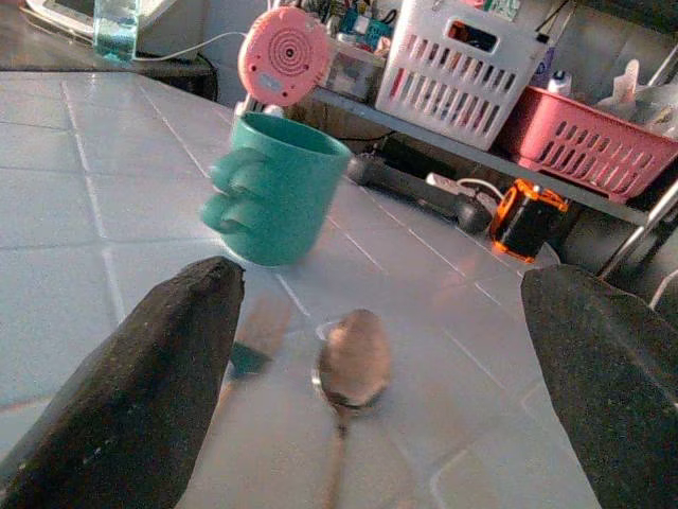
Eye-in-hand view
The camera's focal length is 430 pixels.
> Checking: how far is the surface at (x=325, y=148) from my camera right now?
12.9 inches
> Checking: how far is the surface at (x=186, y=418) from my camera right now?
2.8 inches
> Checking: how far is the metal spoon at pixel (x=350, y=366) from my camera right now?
8.9 inches
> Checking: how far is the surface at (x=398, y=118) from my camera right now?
29.1 inches
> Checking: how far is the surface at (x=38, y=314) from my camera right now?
8.0 inches
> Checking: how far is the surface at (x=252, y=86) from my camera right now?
26.9 inches
